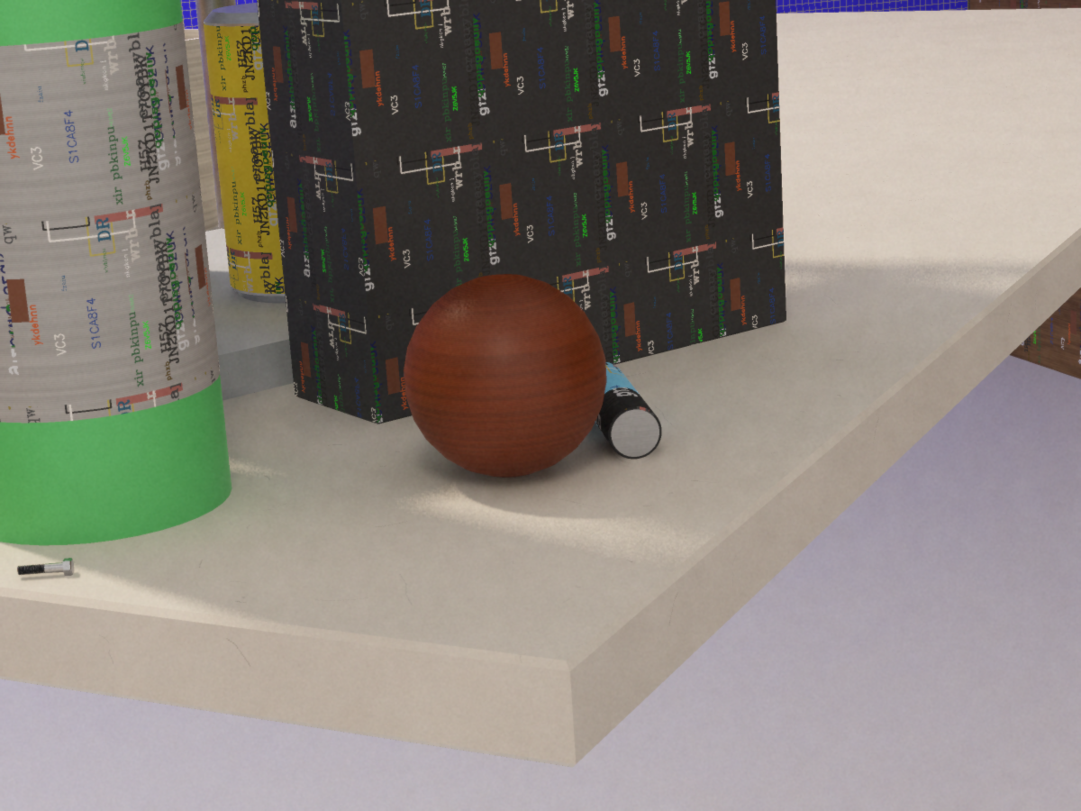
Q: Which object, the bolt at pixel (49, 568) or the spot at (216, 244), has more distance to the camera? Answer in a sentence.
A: The spot at (216, 244) is farther.
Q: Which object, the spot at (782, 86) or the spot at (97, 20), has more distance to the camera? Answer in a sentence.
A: The spot at (782, 86) is farther.
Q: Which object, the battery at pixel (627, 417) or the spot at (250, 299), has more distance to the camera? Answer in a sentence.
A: The spot at (250, 299) is farther.
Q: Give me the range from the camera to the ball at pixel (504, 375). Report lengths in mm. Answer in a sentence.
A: That's 675 mm.
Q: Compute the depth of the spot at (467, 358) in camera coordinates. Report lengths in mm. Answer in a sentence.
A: I'd say 678 mm.
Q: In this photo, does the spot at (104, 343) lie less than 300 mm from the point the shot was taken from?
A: no
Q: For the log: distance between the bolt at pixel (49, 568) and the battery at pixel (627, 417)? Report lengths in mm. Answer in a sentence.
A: My estimate is 197 mm.
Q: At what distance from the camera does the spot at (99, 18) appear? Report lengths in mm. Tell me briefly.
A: Roughly 638 mm.
